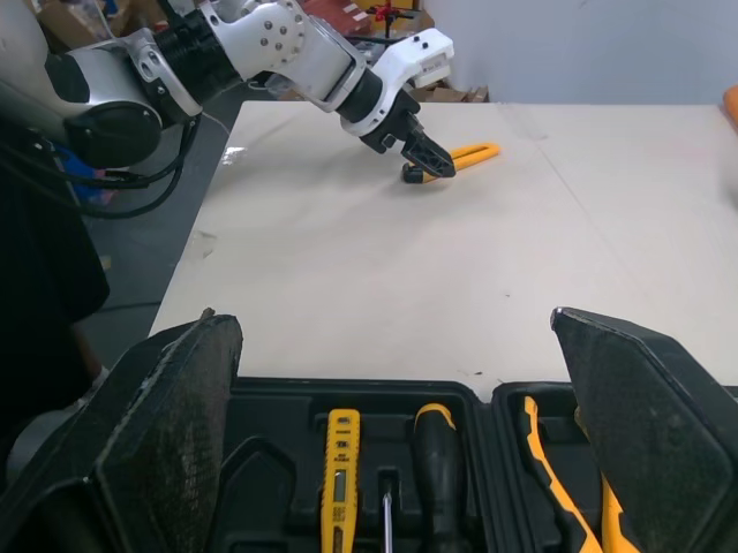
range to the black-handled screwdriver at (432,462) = 23.5 cm
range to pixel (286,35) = 34.4 cm
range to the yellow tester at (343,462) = 22.3 cm
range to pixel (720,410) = 5.9 cm
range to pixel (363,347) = 32.0 cm
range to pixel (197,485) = 7.1 cm
